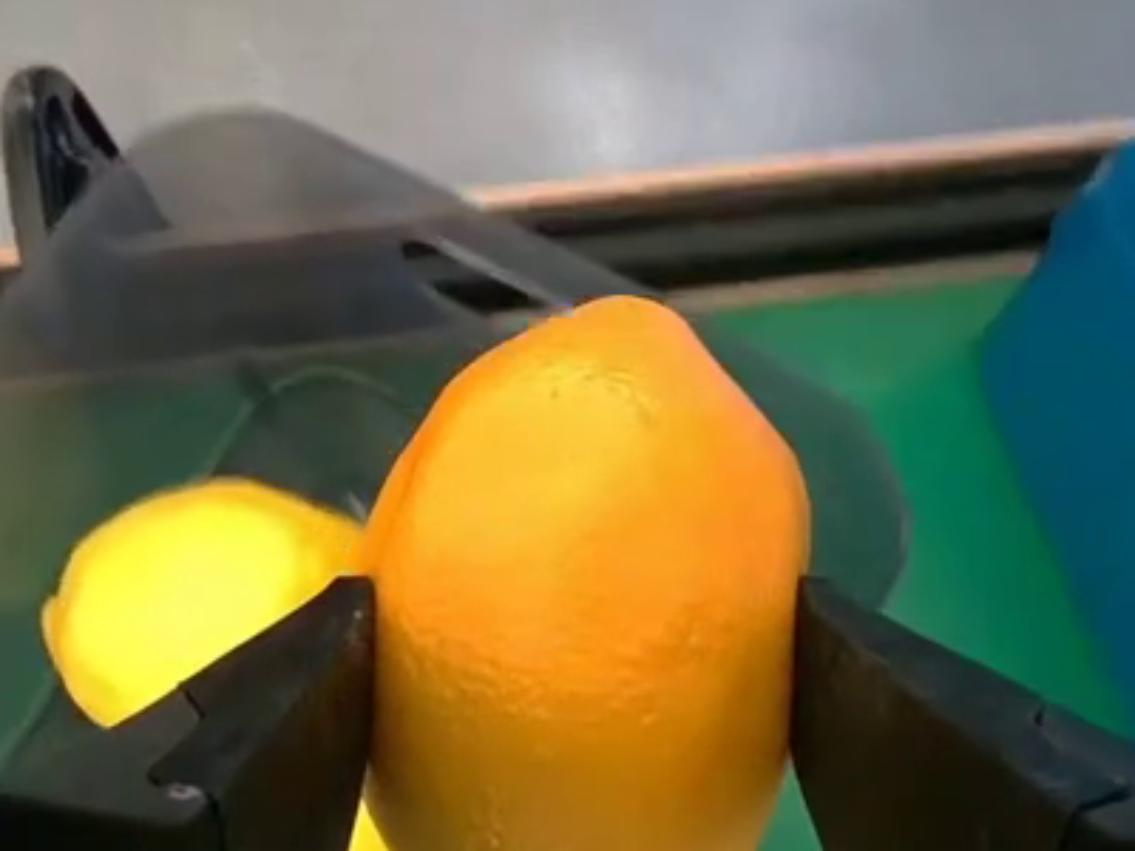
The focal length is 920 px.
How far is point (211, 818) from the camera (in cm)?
6.0
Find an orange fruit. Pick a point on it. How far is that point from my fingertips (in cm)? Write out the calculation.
Where the fingertips would meet: pixel (575, 634), depth ~ 11.0 cm
Orange fruit: pixel (585, 537), depth ~ 9.5 cm
Ahead = object depth - fingertip depth = 9.5 - 11.0 = -1.5 cm
Right of the fingertips ~ 0.0 cm
Down from the fingertips ~ -1.3 cm
Distance = sqrt(ahead**2 + right**2 + down**2) = sqrt((-1.5)**2 + 0.0**2 + (-1.3)**2) = 2.0 cm
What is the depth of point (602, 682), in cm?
9.3
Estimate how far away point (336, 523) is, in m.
0.175
